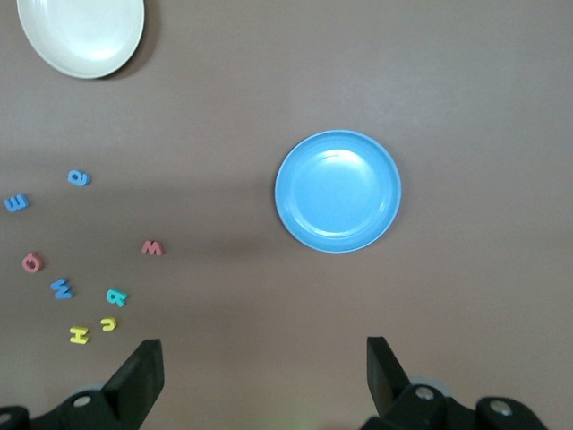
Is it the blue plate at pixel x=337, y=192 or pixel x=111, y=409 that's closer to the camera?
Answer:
Pixel x=111, y=409.
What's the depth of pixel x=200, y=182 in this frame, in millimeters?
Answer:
589 mm.
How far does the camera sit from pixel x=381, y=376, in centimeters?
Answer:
12.4 cm.
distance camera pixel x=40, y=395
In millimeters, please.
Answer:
711 mm.
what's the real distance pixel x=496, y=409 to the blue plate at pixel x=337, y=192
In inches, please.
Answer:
19.0 in.
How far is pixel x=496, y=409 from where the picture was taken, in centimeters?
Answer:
9.4 cm.
